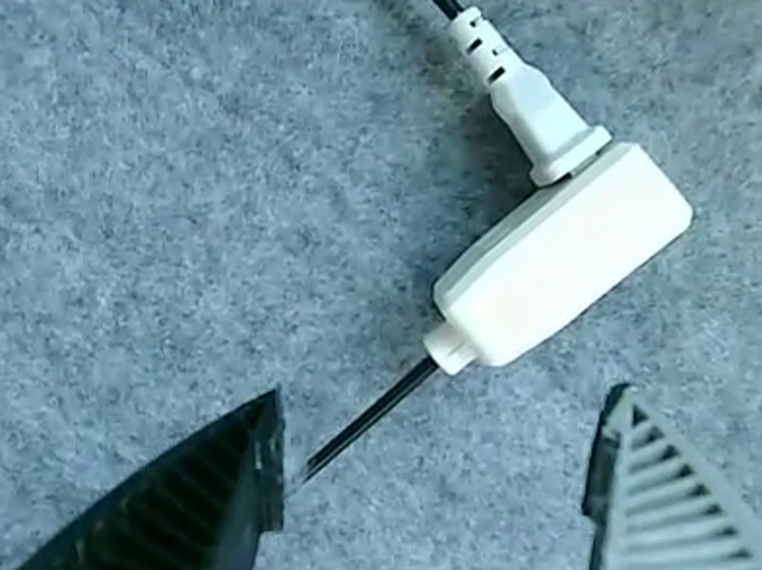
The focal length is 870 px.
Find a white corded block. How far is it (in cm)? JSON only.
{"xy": [586, 231], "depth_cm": 16.6}
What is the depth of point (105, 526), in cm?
10.0
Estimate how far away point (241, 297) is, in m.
0.200
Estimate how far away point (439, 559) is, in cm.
20.5
